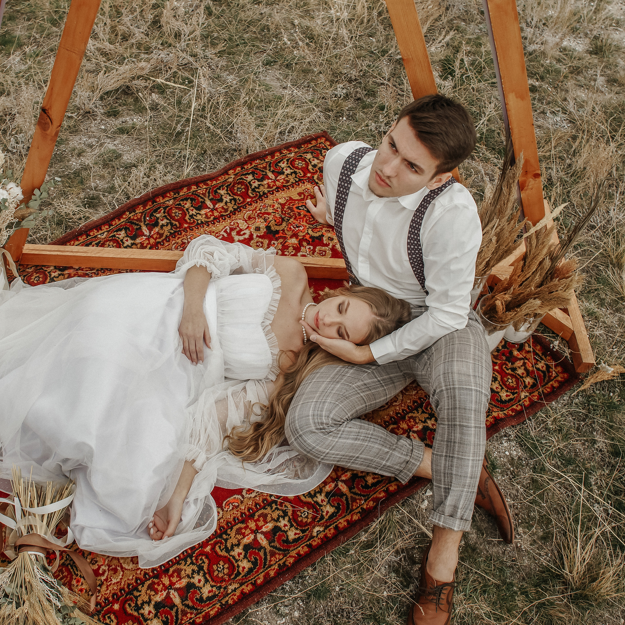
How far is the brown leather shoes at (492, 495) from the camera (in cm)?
165.0
